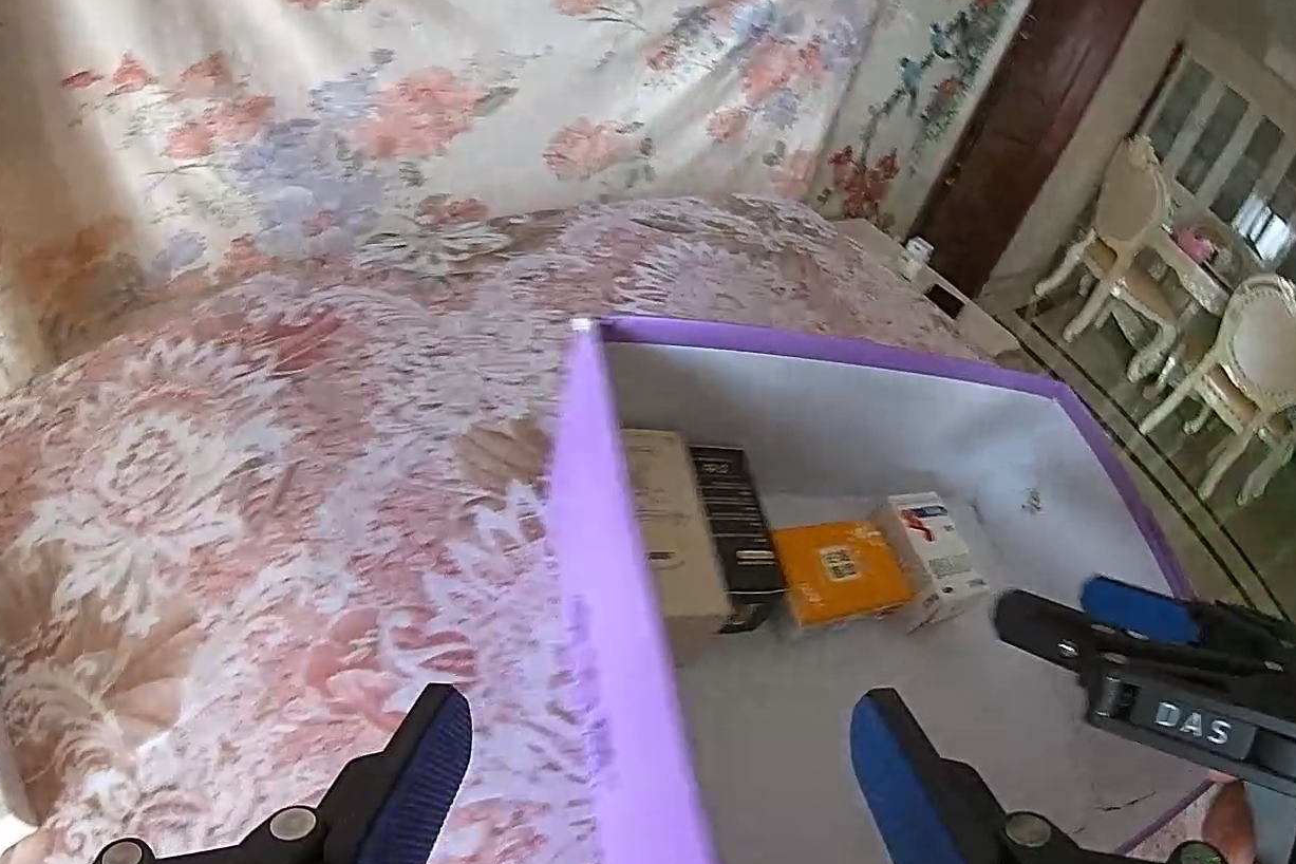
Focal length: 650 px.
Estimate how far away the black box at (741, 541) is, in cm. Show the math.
Physical span ≈ 8.9 cm
Edge pixels: (725, 447), (756, 626)
Span in pixels = √((756 − 725)² + (626 − 447)²) = 182 px
Depth = focal length × physical span ÷ span in pixels = 650 × 8.9 ÷ 182 = 31.8 cm
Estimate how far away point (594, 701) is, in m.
0.229
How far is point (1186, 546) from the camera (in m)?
2.094
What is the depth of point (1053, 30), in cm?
139.2
